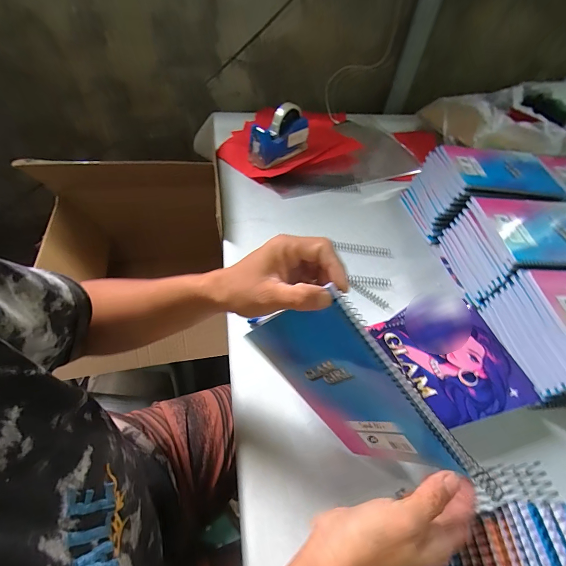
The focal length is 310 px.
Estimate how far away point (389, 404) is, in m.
0.298
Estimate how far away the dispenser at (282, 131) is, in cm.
72.7
